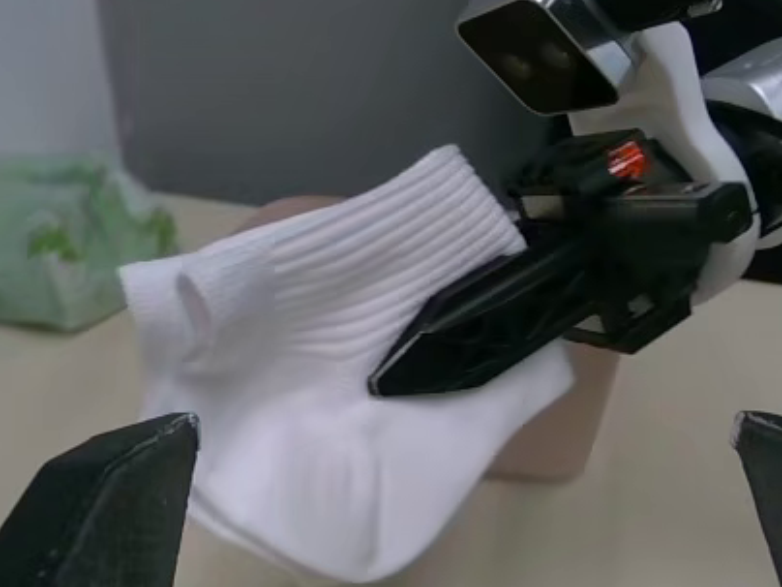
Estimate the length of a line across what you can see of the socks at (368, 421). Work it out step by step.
Real size ≈ 8.7 cm
Endpoints: (291, 217), (418, 552)
Apparent size = √((418 − 291)² + (552 − 217)²) = 358 px
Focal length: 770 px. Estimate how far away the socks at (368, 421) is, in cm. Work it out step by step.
Distance from the camera = focal length × real size / apparent size = 770 × 8.7 / 358 = 18.7 cm
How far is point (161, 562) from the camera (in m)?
0.084
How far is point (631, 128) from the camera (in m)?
0.216
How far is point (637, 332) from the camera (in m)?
0.223
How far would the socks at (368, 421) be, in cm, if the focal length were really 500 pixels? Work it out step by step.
Distance from the camera = focal length × real size / apparent size = 500 × 8.7 / 358 = 12.2 cm
